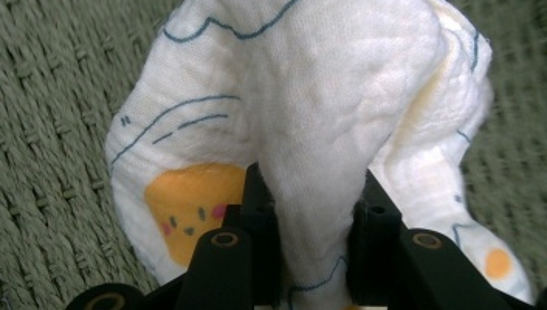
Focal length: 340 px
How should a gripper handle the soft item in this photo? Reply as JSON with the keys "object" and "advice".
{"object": "patterned white cloth", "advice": "Pinch a raised fold firmly, lift slowly, and avoid dragging or snagging the fabric."}

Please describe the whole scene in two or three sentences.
A crumpled white cloth printed with blue lines and orange shapes lies on a green, woven-looking surface. The black jaws of a gripper come in from the bottom edge, on either side of a raised fold of the fabric. One of the orange shapes has a simple face with pink cheeks.

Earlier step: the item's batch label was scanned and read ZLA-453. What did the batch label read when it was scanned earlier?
It read ZLA-453.

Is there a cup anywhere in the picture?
No, there is no cup in view.

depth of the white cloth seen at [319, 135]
7.3 cm

